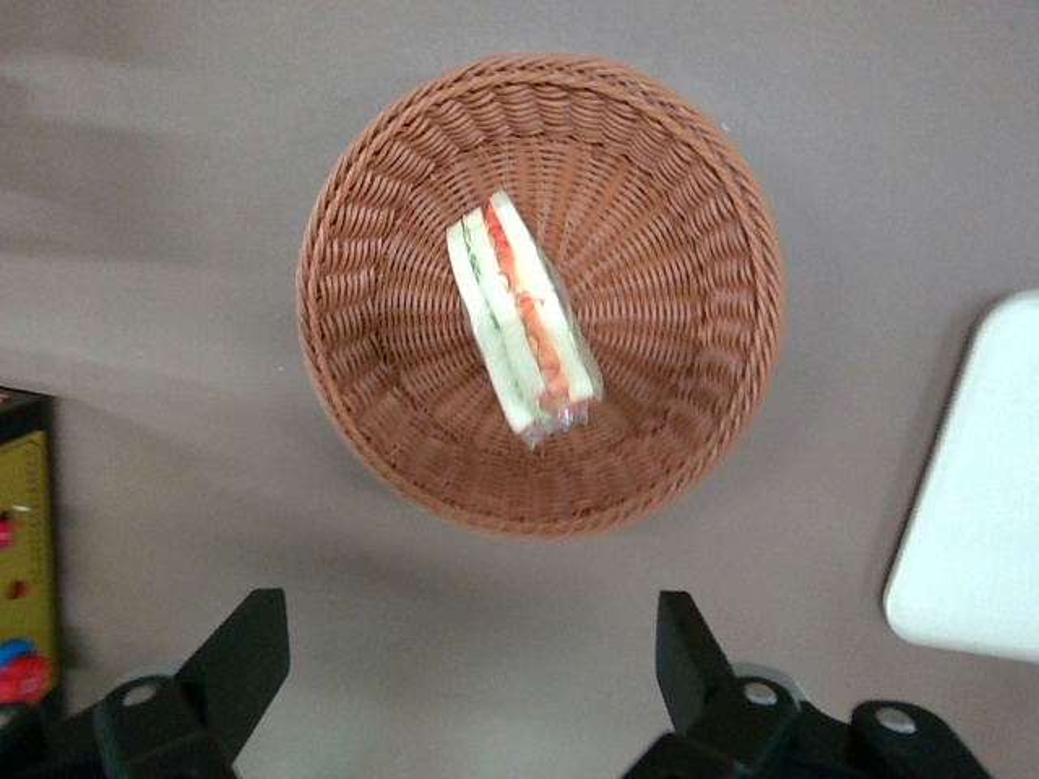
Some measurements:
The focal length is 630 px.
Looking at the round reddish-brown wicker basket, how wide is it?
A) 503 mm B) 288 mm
B)
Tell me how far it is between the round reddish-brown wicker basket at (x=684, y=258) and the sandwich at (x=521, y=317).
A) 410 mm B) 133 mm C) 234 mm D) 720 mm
B)
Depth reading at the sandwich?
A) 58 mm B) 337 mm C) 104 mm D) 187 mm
B)
